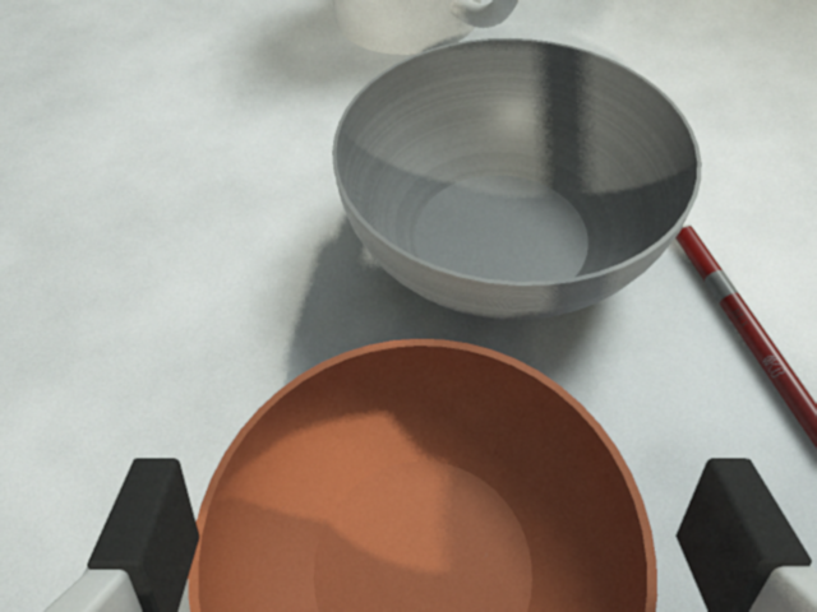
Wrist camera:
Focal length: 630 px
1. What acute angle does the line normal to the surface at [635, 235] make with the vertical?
52°
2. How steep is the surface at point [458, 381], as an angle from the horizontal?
64°
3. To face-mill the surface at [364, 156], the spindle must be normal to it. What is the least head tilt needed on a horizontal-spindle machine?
22°
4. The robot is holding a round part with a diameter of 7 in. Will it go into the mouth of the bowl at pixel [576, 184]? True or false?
false
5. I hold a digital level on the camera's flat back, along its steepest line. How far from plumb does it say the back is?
55°
